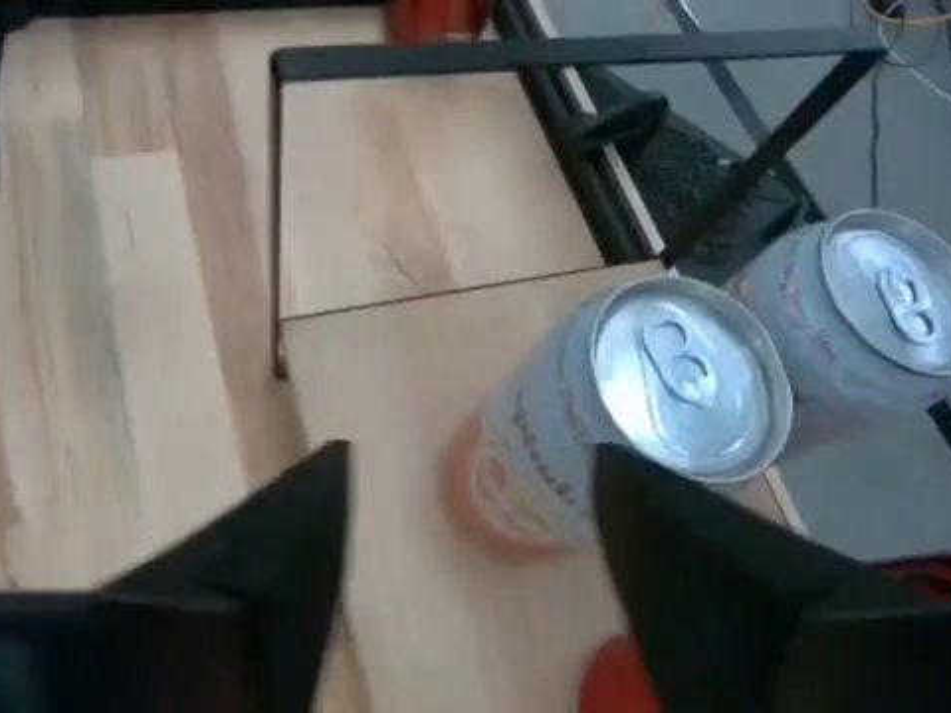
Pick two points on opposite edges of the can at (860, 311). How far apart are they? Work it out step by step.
Real span ≈ 5.7 cm
Endpoints: (828, 222), (897, 410)
Span in pixels = √((897 - 828)² + (410 - 222)²) = 200 px
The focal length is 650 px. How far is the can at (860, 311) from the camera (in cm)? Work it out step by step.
Depth = focal length × real span / span in pixels = 650 × 5.7 / 200 = 18.5 cm
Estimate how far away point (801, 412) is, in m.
0.19
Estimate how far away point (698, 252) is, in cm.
31.7
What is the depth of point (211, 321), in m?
0.32
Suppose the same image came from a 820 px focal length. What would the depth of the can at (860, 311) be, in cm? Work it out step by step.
Depth = focal length × real span / span in pixels = 820 × 5.7 / 200 = 23.4 cm
